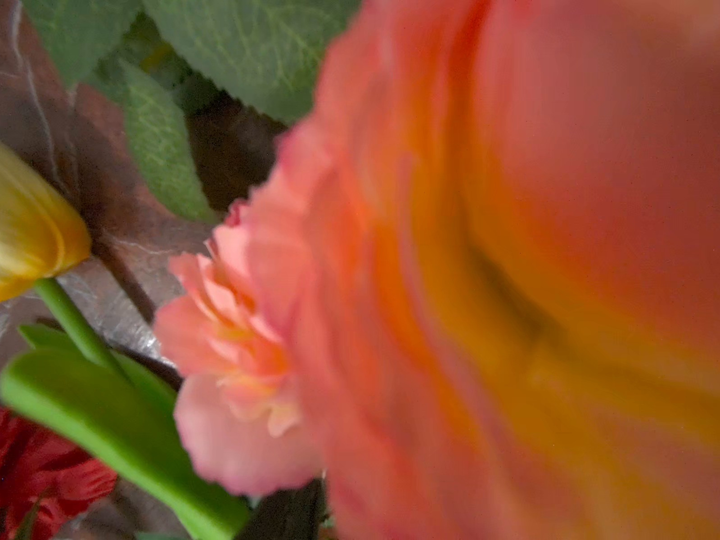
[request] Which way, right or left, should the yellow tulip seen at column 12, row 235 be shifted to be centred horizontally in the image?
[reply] right
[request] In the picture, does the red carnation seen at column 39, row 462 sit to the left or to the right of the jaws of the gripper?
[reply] left
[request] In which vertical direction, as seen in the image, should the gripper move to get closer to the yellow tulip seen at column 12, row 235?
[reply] up
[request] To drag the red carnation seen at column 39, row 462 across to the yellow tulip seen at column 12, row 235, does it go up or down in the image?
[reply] up
